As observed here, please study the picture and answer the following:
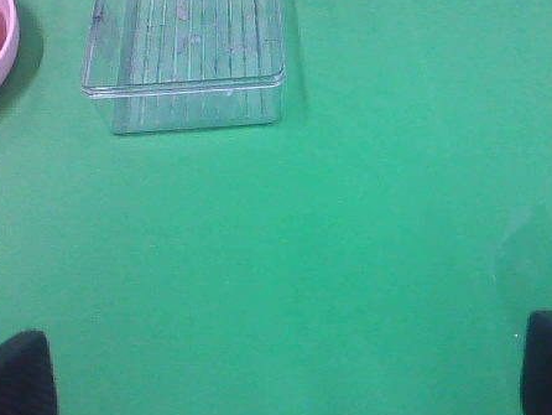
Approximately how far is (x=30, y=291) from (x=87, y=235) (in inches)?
1.83

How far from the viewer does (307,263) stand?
0.375 meters

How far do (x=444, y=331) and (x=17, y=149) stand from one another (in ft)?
0.994

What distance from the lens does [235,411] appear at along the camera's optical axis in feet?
1.074

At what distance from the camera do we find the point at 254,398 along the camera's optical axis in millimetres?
331

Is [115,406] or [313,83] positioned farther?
[313,83]

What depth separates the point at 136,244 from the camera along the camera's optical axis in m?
0.384

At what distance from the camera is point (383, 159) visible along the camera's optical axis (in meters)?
0.418

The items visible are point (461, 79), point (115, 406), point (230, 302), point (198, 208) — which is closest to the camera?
point (115, 406)

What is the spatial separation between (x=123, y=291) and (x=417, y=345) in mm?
173

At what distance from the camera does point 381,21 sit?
0.494m

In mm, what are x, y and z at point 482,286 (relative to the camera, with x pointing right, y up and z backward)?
(121, -46, -364)

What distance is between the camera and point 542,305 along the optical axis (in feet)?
1.171

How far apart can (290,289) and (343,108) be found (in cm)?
14.9

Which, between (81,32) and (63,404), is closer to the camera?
(63,404)

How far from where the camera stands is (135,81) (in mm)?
461

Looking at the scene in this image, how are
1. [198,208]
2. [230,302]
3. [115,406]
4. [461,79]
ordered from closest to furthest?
[115,406] → [230,302] → [198,208] → [461,79]

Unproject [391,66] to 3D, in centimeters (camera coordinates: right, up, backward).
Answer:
(8.7, 10.7, -46.7)

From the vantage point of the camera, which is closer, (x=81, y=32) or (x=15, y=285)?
(x=15, y=285)

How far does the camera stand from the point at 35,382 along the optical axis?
111 millimetres

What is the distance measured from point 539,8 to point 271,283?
0.324 meters

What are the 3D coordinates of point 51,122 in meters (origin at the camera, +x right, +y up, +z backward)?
(-0.159, 0.060, -0.440)

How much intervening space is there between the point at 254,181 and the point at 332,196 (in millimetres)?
53
